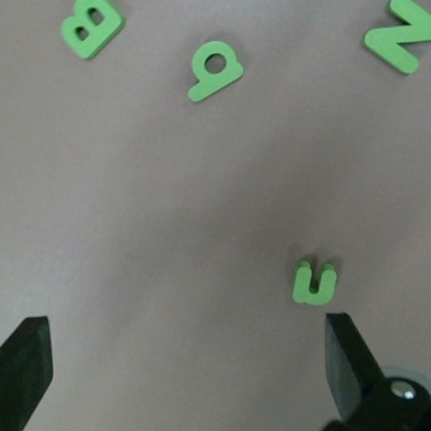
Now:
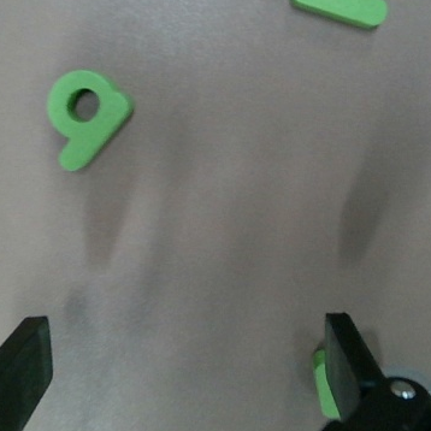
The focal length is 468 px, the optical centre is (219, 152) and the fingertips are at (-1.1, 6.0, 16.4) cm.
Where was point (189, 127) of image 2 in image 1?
[275, 97]
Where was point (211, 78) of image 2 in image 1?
[296, 72]
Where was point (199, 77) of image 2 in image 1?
[289, 69]
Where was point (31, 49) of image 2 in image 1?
[193, 17]
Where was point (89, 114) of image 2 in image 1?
[216, 70]
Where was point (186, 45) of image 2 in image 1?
[288, 47]
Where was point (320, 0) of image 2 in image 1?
[380, 47]
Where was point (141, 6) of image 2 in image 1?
[268, 14]
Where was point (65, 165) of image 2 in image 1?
[190, 96]
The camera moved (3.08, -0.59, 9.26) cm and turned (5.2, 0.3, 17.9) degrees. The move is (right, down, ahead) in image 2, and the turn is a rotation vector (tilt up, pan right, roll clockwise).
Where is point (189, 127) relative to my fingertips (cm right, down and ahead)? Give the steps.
Same point in image 1: (275, 97)
Lens distortion: small
Without the rotation = (275, 97) rotated by (-5.2, -0.3, -17.9) degrees = (259, 125)
Disparity in x = 259 - 189 = 70 px
Pixels from centre = 259 - 219 = 40 px
Depth = (focal length · move right - pixels from centre · move ahead) / disparity = (468 · 3.08 - 40 · 9.26) / 70 = (1441.44 - 370.4) / 70 = 1071.04 / 70 = 15.3 cm
Right of the camera = (x - centre x) · depth / focal length = (189 - 219) · 15.3 / 468 = -1.0 cm
Down from the camera = (y - centre y) · depth / focal length = (127 - 152) · 15.3 / 468 = -0.8 cm
Offset = (right, down, depth) - fingertips = (-1.0, -0.8, 15.3) - (-1.1, 6.0, 16.4) = (0.1, -6.8, -1.1) cm
Would closing now pinch that exact spot? no
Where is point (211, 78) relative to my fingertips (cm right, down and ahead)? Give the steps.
Same point in image 1: (296, 72)
Lens distortion: small
Without the rotation = (296, 72) rotated by (-5.2, -0.3, -17.9) degrees = (271, 95)
Disparity in x = 271 - 211 = 60 px
Pixels from centre = 271 - 219 = 52 px
Depth = (focal length · move right - pixels from centre · move ahead) / disparity = (468 · 3.08 - 52 · 9.26) / 60 = (1441.44 - 481.52) / 60 = 959.92 / 60 = 16.0 cm
Right of the camera = (x - centre x) · depth / focal length = (211 - 219) · 16.0 / 468 = -0.3 cm
Down from the camera = (y - centre y) · depth / focal length = (78 - 152) · 16.0 / 468 = -2.5 cm
Offset = (right, down, depth) - fingertips = (-0.3, -2.5, 16.0) - (-1.1, 6.0, 16.4) = (0.8, -8.5, -0.4) cm
Would closing now pinch that exact spot? no
